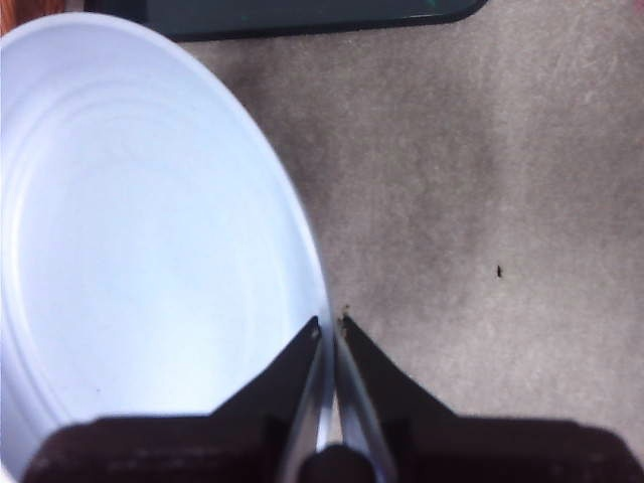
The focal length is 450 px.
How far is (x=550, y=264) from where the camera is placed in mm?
213

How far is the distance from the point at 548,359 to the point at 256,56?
0.745ft

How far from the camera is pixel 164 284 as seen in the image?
17.9 centimetres

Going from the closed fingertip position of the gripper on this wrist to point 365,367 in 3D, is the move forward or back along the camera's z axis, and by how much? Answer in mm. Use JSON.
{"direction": "back", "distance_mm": 26}

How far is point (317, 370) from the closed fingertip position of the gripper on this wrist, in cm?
1.9

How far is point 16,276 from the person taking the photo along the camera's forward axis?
20.2 centimetres

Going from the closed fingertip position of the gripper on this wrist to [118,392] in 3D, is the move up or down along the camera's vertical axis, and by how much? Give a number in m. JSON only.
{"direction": "down", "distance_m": 0.035}

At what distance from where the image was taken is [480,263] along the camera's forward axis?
0.733 ft

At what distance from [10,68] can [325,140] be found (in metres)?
0.14

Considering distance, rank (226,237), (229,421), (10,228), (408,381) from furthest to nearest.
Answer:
(10,228)
(226,237)
(408,381)
(229,421)

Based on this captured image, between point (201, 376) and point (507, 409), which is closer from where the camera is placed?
point (201, 376)

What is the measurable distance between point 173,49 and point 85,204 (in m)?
0.08

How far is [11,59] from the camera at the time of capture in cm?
15.8

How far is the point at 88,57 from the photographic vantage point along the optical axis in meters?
0.15

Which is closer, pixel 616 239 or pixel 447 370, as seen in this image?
pixel 616 239

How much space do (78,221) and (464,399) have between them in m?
0.19

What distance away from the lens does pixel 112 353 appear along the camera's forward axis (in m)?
0.19

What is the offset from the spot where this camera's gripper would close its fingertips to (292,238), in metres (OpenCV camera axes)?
(-0.013, -0.030, 0.024)

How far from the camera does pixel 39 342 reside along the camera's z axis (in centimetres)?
20.2

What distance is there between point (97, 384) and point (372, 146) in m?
0.17

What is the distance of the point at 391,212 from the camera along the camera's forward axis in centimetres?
23.9

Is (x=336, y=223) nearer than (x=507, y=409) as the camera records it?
No

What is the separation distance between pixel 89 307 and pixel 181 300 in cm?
4.8

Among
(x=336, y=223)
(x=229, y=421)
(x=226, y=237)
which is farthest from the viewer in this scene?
(x=336, y=223)

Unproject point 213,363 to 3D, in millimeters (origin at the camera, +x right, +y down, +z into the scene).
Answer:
(-44, 47, 173)

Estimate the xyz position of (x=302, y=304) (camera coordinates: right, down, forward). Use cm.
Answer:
(-0.9, 2.1, 15.0)

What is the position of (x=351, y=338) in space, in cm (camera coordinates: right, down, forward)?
(0.5, 2.4, 11.2)
